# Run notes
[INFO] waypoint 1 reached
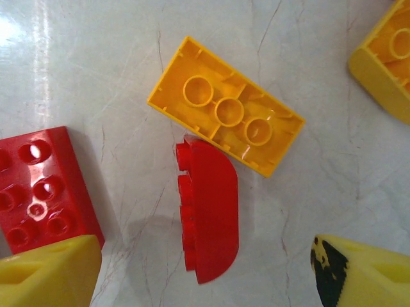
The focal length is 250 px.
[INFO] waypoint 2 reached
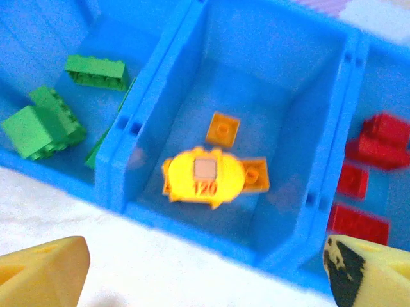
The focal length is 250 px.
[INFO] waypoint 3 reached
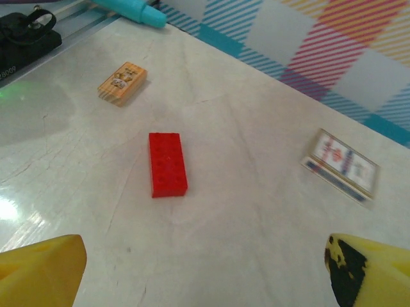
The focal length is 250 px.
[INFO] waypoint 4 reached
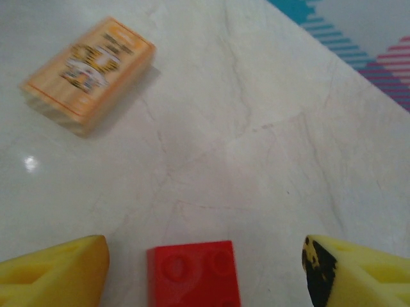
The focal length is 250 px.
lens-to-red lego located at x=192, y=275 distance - 8.8 cm
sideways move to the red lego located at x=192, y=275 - 0.5 cm to the left
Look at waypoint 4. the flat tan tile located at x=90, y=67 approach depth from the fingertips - 5.3 cm
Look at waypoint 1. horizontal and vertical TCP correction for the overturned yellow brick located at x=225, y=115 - 0.9 cm to the right, then 3.9 cm up
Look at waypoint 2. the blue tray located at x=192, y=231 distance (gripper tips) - 13.6 cm
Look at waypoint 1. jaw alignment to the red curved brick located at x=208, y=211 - 0.1 cm to the right, then 0.4 cm up
